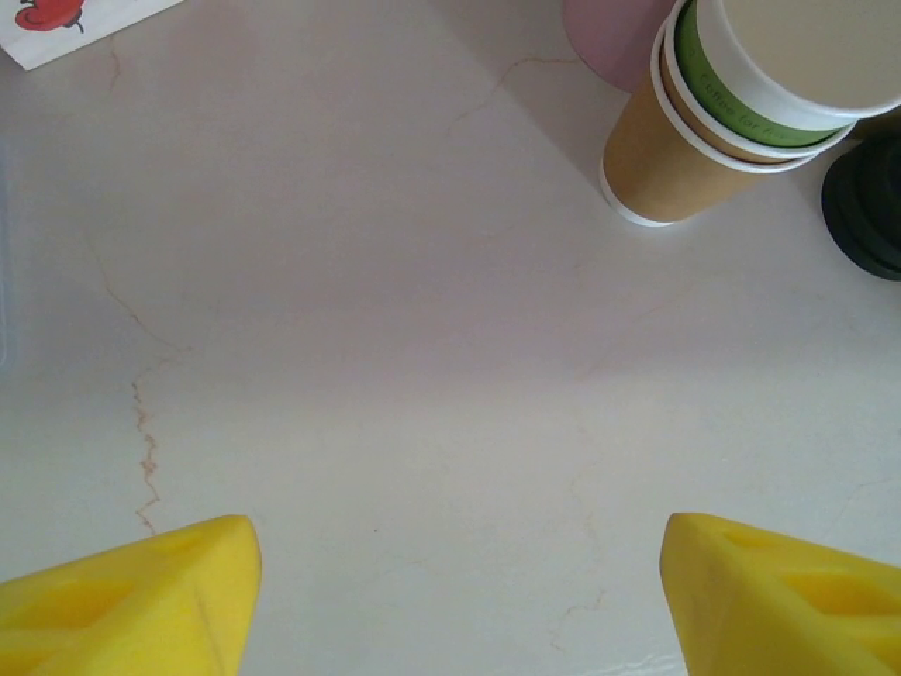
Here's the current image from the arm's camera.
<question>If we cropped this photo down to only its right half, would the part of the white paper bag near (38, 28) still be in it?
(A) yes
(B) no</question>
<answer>B</answer>
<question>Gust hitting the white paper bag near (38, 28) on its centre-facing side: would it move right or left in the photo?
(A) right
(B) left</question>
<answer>B</answer>
